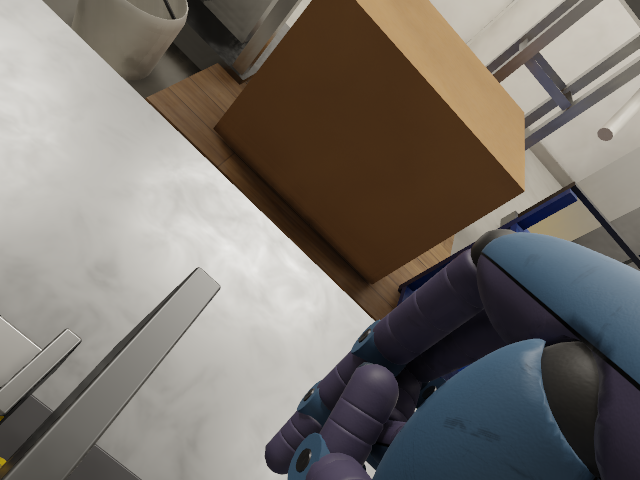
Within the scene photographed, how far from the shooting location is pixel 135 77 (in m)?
1.854

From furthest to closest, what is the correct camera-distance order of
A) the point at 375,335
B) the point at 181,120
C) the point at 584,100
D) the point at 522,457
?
1. the point at 584,100
2. the point at 181,120
3. the point at 375,335
4. the point at 522,457

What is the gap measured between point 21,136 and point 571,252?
51.9 centimetres

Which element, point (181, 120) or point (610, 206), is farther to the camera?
point (610, 206)

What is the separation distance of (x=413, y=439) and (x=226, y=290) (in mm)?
463

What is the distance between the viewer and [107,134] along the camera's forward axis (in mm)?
535

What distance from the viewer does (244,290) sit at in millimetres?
550

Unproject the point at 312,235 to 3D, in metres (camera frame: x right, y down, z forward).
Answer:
(-0.030, -0.018, 1.862)

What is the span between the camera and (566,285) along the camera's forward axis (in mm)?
91

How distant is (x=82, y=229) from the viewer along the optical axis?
458mm

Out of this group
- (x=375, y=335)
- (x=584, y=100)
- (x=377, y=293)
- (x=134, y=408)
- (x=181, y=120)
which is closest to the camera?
(x=375, y=335)

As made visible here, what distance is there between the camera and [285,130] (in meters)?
1.689

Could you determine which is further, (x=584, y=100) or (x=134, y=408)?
(x=584, y=100)

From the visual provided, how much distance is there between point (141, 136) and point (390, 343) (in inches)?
19.84

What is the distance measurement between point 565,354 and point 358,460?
75 mm

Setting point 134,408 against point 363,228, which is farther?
point 363,228

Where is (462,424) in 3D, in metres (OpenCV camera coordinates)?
(0.025, 0.032, 0.081)

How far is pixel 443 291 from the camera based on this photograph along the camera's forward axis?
0.457 feet

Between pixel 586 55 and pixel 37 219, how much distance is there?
5.712m

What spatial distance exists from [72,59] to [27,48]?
0.154ft

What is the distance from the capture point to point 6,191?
42.8 centimetres

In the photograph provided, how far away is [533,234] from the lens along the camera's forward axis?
0.119 meters

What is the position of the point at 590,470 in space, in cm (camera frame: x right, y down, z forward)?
(4.4, 3.7, 7.5)
